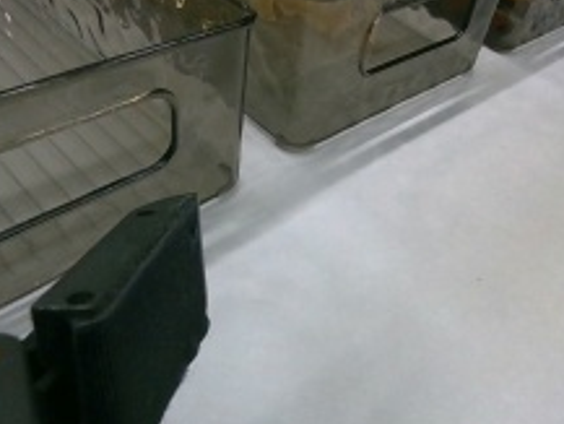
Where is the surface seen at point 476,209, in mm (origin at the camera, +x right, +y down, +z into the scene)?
(88, -1, 244)

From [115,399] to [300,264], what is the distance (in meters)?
0.144

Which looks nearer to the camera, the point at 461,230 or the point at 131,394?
the point at 131,394

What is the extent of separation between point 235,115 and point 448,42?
13.9cm

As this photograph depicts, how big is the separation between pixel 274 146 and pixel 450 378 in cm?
12.8

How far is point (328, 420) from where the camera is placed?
172mm

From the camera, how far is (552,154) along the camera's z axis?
10.94 inches

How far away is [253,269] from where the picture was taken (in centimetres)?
21.1

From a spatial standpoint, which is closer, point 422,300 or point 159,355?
point 159,355

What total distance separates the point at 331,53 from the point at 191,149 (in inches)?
2.79

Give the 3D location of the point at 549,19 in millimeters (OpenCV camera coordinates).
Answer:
(184, -132, 362)

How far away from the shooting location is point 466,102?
30.5 cm

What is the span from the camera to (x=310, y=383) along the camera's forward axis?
0.181m

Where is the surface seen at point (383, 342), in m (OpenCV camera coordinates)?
(0.035, 0.045, 0.193)

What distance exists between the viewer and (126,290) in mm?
73

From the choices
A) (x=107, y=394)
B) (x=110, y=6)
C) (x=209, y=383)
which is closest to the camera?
(x=107, y=394)

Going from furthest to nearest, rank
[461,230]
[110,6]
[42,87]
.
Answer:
[110,6], [461,230], [42,87]

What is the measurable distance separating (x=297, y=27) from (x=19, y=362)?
0.173m

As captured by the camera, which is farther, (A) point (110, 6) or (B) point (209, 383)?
(A) point (110, 6)

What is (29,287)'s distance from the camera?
19.1cm

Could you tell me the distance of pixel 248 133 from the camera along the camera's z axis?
265 millimetres

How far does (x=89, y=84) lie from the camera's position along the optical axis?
15.7 cm

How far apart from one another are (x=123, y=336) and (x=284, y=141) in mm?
192
